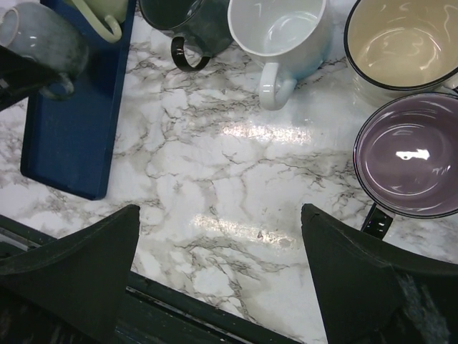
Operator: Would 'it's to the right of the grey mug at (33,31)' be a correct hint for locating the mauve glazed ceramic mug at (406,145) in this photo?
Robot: yes
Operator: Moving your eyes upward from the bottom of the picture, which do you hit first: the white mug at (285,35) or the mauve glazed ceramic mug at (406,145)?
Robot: the mauve glazed ceramic mug
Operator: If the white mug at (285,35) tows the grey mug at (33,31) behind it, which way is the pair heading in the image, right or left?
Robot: right
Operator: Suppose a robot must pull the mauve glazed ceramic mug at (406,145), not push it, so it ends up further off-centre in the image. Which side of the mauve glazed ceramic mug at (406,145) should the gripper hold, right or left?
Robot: right
